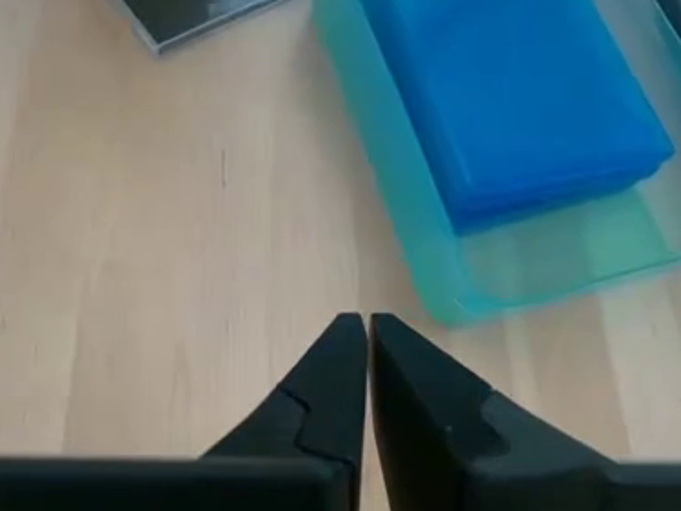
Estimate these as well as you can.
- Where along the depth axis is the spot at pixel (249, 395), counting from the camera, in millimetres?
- It's roughly 281 mm from the lens.
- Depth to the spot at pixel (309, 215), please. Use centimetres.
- That's 32.7 cm.
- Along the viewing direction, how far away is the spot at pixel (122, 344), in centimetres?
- About 27.8 cm.
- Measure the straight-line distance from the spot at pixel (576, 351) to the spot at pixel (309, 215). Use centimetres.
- It comes to 16.5 cm.
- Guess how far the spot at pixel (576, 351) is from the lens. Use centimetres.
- That's 32.9 cm.
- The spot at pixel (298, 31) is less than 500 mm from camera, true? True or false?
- true
